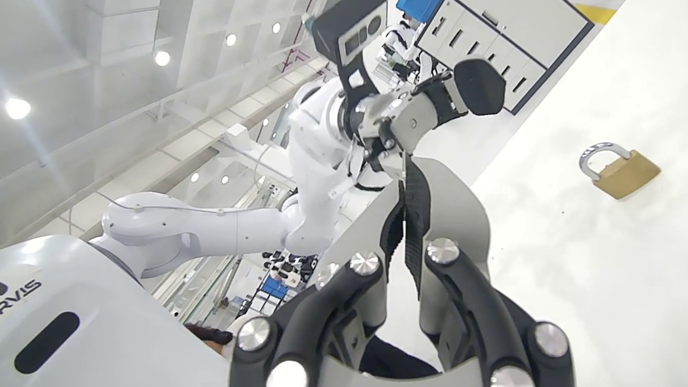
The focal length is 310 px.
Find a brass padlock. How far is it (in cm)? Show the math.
Pixel: (630, 172)
Edge pixels: (602, 190), (629, 151)
Size in pixels = √((629 − 602)² + (190 − 151)²) = 47 px
Physical size ≈ 4.1 cm
Depth = focal length × physical size / size in pixels = 310 × 4.1 / 47 = 27.0 cm
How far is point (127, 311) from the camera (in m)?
0.362
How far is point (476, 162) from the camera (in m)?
2.378
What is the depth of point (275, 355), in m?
0.065
